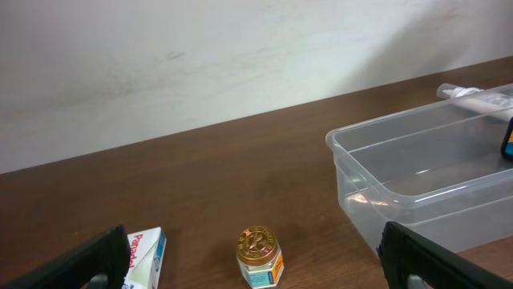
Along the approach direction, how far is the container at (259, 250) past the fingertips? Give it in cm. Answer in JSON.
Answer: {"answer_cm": 9.9}
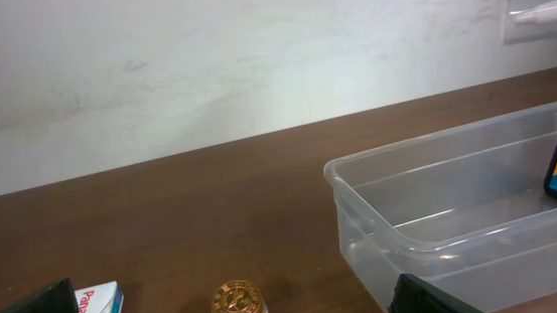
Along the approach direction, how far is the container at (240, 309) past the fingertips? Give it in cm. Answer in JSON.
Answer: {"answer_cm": 10.0}
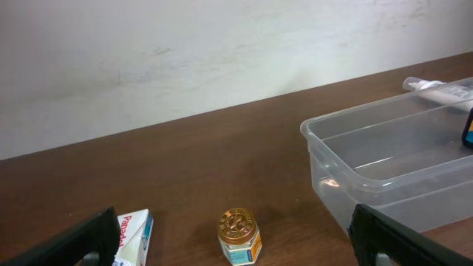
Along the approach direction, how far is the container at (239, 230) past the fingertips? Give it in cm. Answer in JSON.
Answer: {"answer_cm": 9.9}
